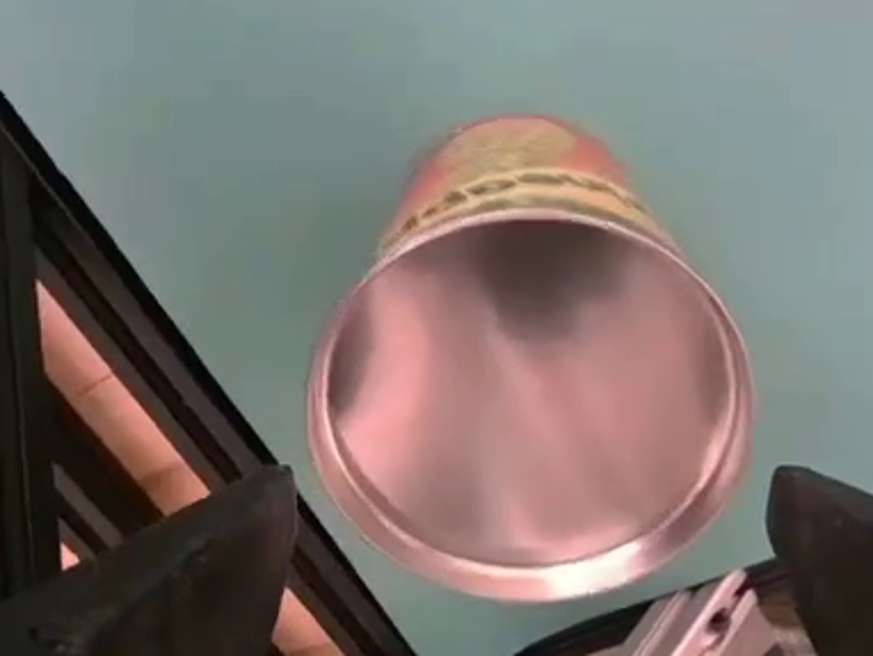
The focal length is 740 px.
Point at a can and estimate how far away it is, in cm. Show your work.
Pixel: (531, 398)
Edges: (367, 276), (734, 485)
Apparent size = √((734 - 367)² + (485 - 276)²) = 422 px
True size ≈ 6.4 cm
Depth = focal length · true size / apparent size = 740 · 6.4 / 422 = 11.2 cm
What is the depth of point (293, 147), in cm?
18.8
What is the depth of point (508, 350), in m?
0.12
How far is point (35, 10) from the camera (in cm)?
17.4
